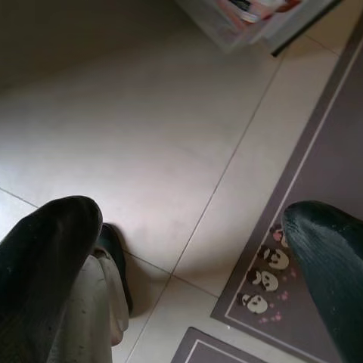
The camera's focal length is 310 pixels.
camera to the spot at column 328, row 129 distance pls
[a] 12.1 inches
[b] 5.6 inches
[c] 26.2 inches
[d] 2.6 inches

[c] 26.2 inches

The spot at column 24, row 225 and the spot at column 143, row 235: which one is nearer to the camera?
[a] the spot at column 143, row 235
[b] the spot at column 24, row 225

[b] the spot at column 24, row 225

i need the depth for the spot at column 227, row 238
[a] 25.0 inches
[b] 16.8 inches

[a] 25.0 inches

Depth reading at the spot at column 345, row 230?
[a] 6.1 inches
[b] 2.9 inches
[c] 1.4 inches

[b] 2.9 inches

Report the point-to-point distance between the spot at column 328, row 129 and the spot at column 345, row 230.
[a] 43.7 inches
[b] 26.2 inches

[b] 26.2 inches

So how far away from us is the spot at column 329, row 208 in this picture?
[a] 3.4 inches
[b] 2.3 inches

[a] 3.4 inches

